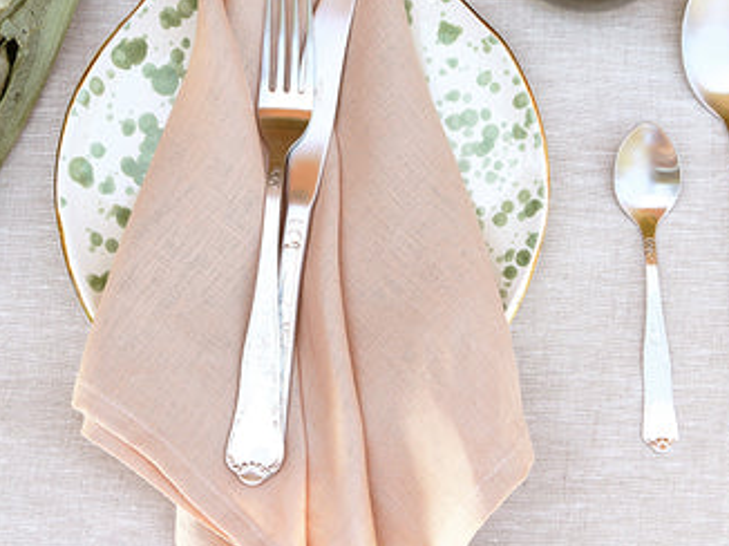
1. Give me the depth of the white ceramic plate at (155, 79).
33.6 inches
2. From the camera, how far is the silver dinner knife?
32.6 inches
3. Now find how far the silver dinner knife at (309, 177) is from the pink linen napkin at (356, 323).
2.4 inches
4. I'd like to know the distance between pixel (654, 383) and the white ceramic plate at (155, 79).
9.5 inches
5. Depth estimate for the pink linen napkin, please.
32.2 inches
6. camera to the silver fork distance pls
32.8 inches
7. depth of pixel (493, 83)
33.2 inches
